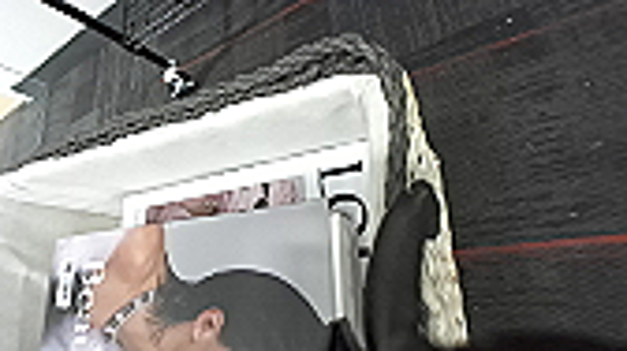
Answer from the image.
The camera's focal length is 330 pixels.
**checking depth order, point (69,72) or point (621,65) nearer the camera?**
point (621,65)

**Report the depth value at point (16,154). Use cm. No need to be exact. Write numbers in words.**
one hundred fifty-eight centimetres

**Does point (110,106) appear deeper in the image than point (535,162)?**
yes

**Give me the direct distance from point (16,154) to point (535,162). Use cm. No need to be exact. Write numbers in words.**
two hundred six centimetres

